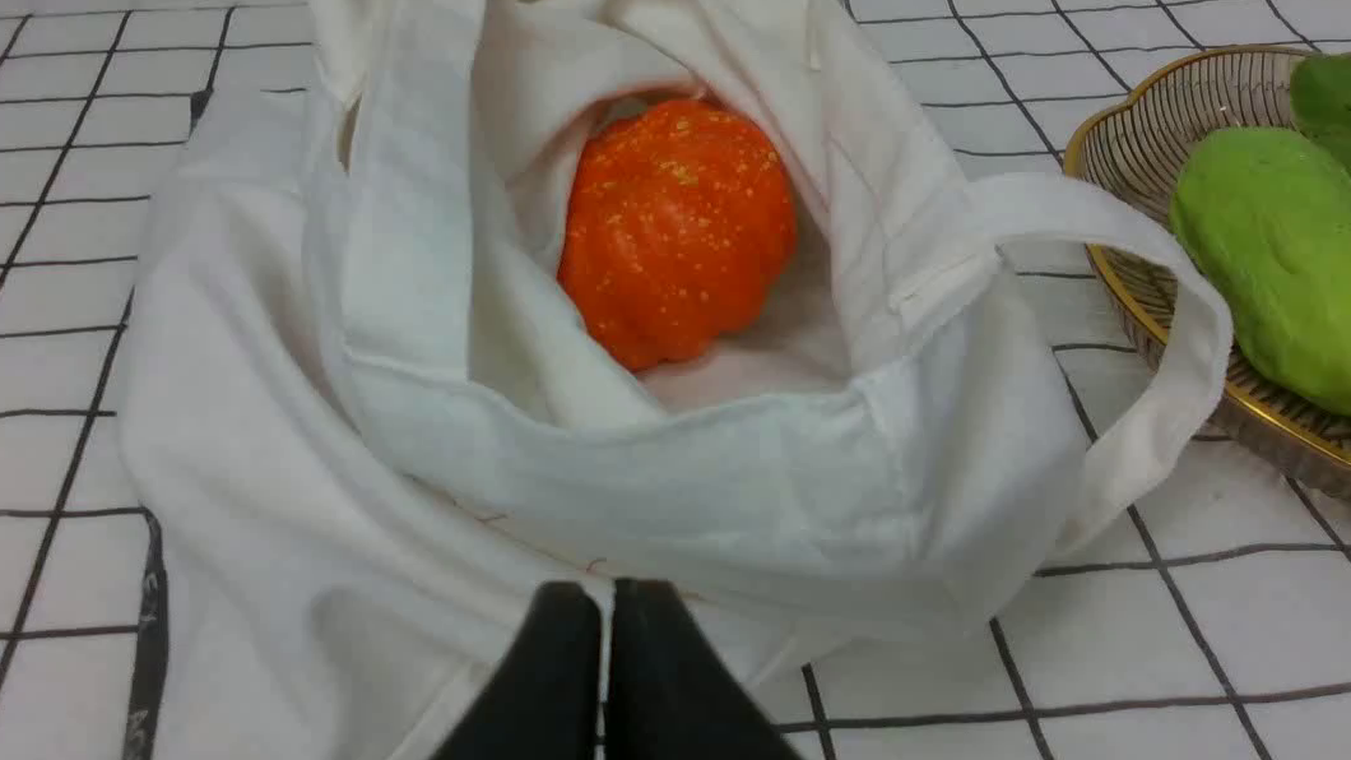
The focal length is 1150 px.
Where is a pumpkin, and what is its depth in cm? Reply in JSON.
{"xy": [681, 221], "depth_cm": 30.5}
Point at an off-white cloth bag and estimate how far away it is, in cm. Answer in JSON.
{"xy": [845, 472], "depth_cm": 21.0}
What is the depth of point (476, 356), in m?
0.225
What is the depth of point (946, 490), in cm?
21.9
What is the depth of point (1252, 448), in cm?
31.3
